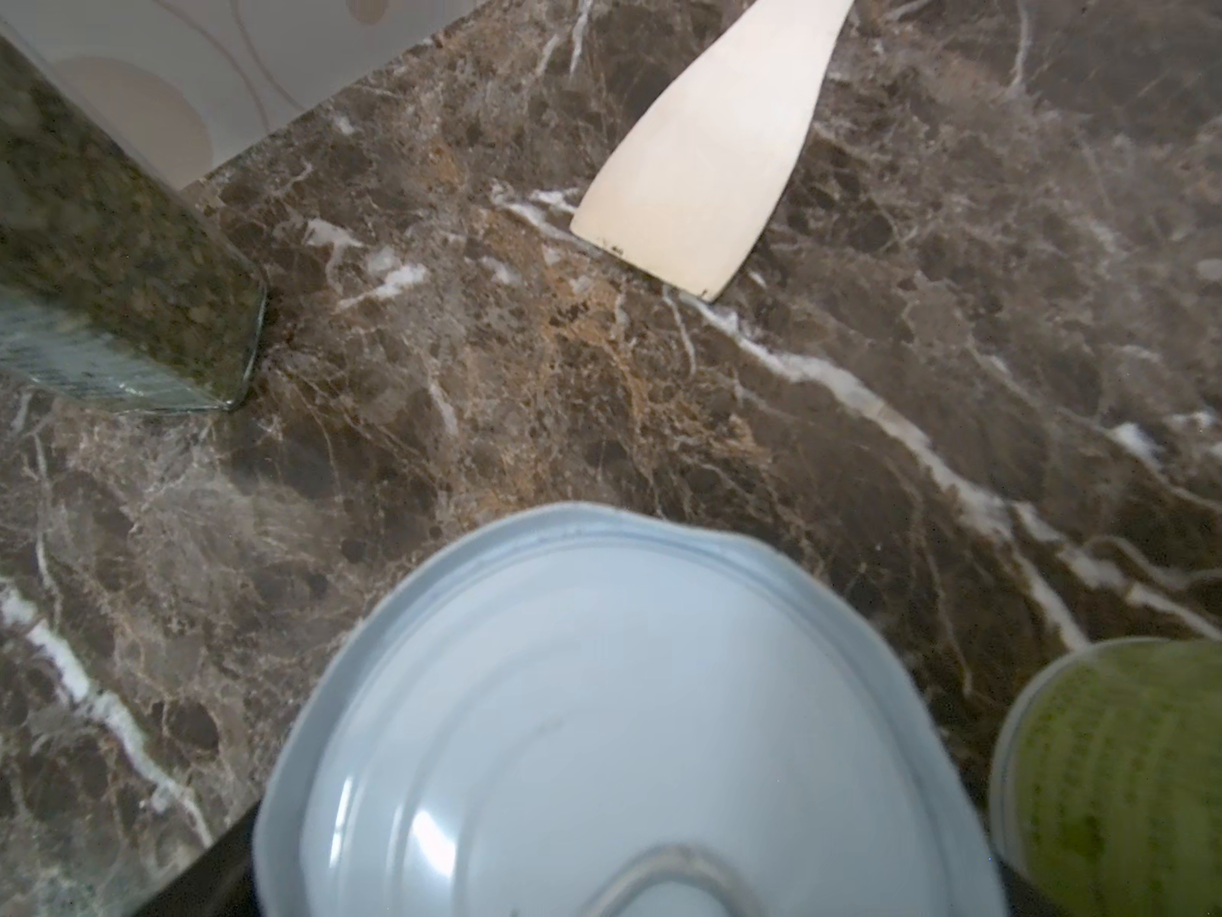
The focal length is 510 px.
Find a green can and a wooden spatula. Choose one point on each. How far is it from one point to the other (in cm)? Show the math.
Green can: pixel (1161, 766), depth ≈ 7.3 cm
Wooden spatula: pixel (683, 196), depth ≈ 14.5 cm
Offset in the image plane ≈ 12.3 cm
Depth offset = 14.5 - 7.3 = 7.2 cm
Total distance = √(offset in the image plane² + depth offset²) = √(12.3² + 7.2²) = 14.3 cm
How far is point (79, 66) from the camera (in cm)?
17.9
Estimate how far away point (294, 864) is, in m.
0.066
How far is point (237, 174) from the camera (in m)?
0.168
